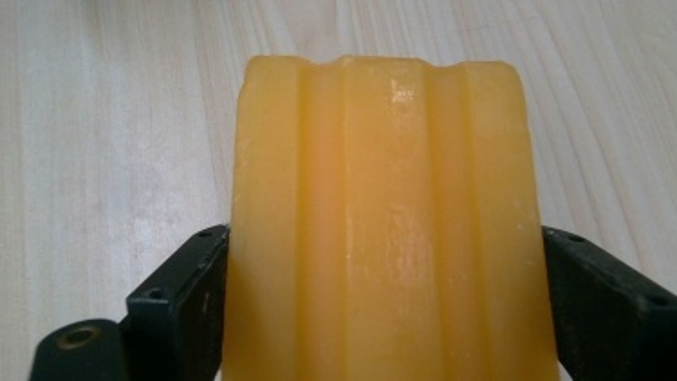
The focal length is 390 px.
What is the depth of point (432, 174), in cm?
8.7
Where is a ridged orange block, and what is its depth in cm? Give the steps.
Location: (389, 325)
Edge pixels: (231, 245), (542, 245)
Span in the image = 542 − 231 = 311 px
Real span ≈ 6.6 cm
Distance = focal length × real span ÷ span in the image = 390 × 6.6 ÷ 311 = 8.3 cm
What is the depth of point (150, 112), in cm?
18.4
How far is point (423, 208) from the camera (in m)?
0.084
